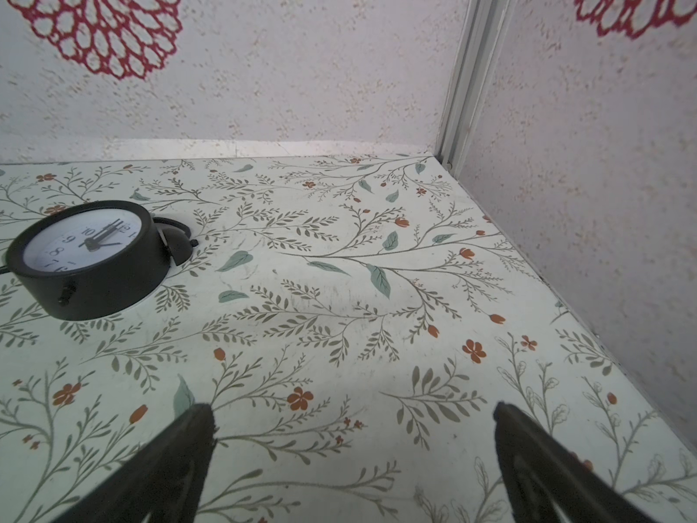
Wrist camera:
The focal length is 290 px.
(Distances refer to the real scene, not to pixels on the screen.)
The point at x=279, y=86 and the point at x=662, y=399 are 20 inches apart.
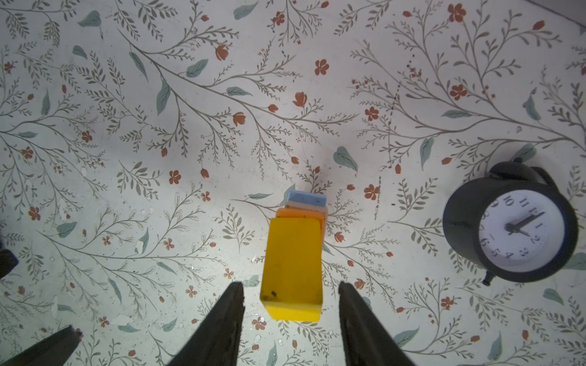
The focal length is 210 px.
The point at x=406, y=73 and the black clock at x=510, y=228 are 7 inches apart.
